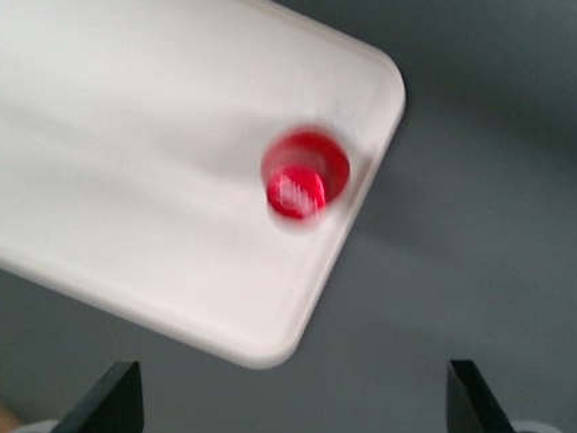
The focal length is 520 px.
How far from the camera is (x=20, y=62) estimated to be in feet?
1.315

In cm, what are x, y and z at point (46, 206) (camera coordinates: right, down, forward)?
(-19.3, -0.9, 42.5)

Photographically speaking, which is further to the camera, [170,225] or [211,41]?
[170,225]

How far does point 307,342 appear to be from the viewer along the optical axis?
1.453 ft

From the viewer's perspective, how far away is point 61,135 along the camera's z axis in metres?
0.411

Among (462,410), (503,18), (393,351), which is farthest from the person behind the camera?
(393,351)

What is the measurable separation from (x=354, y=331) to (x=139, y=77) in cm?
26.8

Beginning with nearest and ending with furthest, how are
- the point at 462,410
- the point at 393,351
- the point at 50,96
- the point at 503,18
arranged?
1. the point at 462,410
2. the point at 503,18
3. the point at 50,96
4. the point at 393,351

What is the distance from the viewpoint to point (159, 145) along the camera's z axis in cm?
41.0

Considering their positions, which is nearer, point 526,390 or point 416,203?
point 416,203

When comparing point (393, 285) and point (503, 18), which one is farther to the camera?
point (393, 285)

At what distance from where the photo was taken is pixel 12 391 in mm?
465

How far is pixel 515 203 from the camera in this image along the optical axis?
1.340 ft

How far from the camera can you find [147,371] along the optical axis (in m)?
0.455

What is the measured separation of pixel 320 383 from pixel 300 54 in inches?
10.82

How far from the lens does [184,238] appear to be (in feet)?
1.397

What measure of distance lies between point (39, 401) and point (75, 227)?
16.1cm

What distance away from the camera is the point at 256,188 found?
0.414 m

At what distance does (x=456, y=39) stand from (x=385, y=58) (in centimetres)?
5.7

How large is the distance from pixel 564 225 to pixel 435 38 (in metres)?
0.185

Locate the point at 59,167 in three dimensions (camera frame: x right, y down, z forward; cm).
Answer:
(-18.0, -3.9, 41.7)

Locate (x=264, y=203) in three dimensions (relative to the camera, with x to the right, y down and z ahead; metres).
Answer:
(-0.019, -0.011, 0.416)

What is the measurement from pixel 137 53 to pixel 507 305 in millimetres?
361
